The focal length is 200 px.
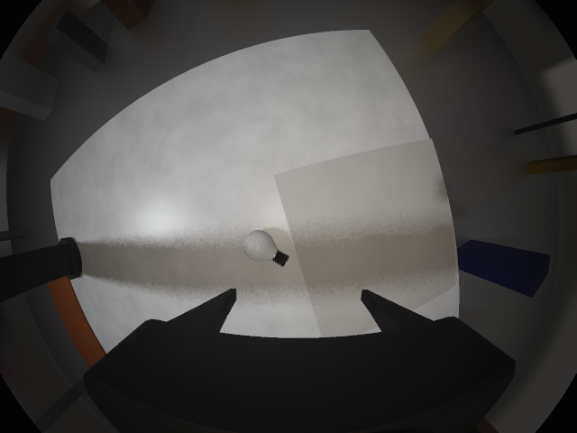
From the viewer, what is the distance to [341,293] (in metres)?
0.269

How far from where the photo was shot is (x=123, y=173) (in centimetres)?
25.5

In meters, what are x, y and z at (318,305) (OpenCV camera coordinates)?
(0.043, 0.126, 0.269)

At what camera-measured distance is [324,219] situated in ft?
0.865

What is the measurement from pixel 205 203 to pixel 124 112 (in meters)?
0.247

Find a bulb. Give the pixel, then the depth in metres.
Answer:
(263,248), 0.229 metres

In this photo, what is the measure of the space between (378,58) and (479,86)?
2.106 m

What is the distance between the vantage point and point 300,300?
27.1 centimetres

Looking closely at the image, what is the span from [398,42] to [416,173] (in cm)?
164.6

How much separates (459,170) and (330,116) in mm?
1439

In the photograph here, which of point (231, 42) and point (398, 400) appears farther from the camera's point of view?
point (231, 42)

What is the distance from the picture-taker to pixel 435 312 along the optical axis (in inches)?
11.02

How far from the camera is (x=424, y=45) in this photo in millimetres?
1022

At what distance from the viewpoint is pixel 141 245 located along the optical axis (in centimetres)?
26.1

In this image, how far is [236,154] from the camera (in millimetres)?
259

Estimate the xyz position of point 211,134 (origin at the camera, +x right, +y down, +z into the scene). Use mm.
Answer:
(-108, -114, 256)

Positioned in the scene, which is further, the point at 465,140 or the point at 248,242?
the point at 465,140

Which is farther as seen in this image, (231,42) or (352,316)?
(231,42)
